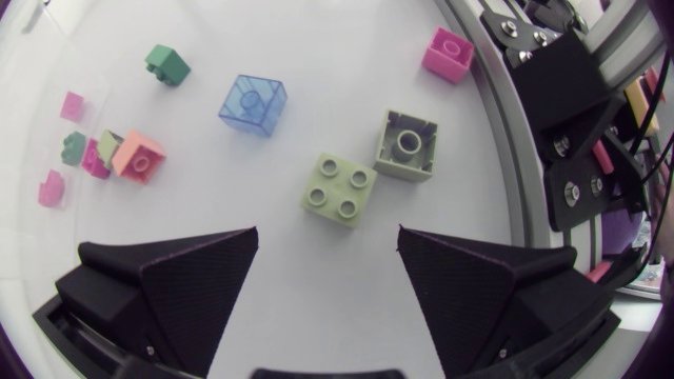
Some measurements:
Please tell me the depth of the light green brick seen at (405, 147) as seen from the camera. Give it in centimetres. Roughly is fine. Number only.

13

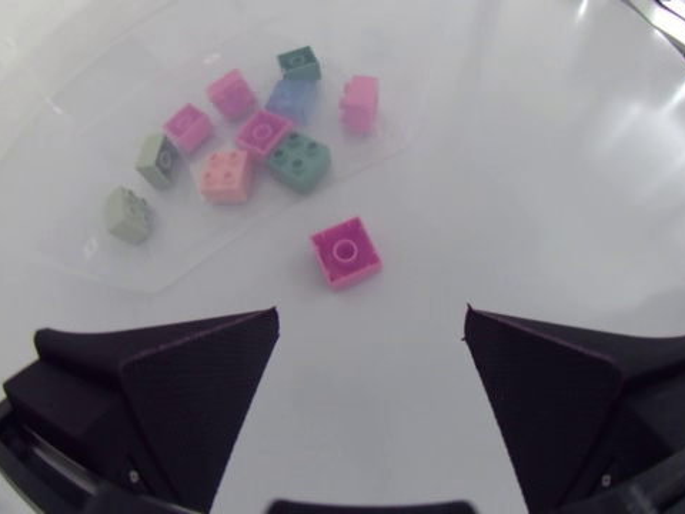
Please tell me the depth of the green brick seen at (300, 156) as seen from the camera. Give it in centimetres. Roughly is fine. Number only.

21

